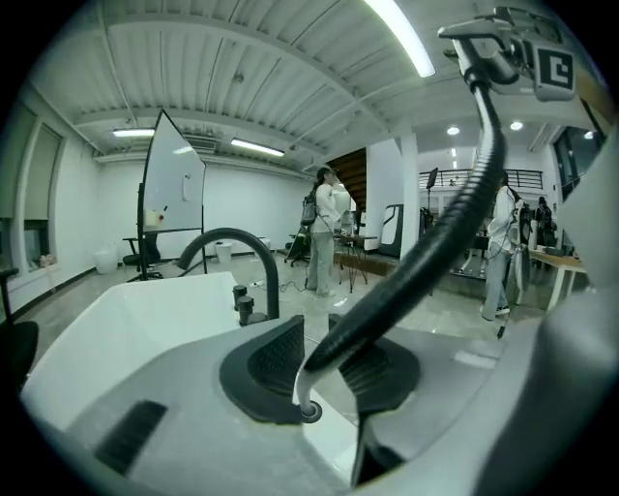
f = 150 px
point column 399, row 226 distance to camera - 262.2 cm
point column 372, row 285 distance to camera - 215.8 cm
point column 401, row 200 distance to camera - 293.9 cm
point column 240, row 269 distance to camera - 271.2 cm
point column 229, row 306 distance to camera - 48.9 cm
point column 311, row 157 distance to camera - 379.0 cm
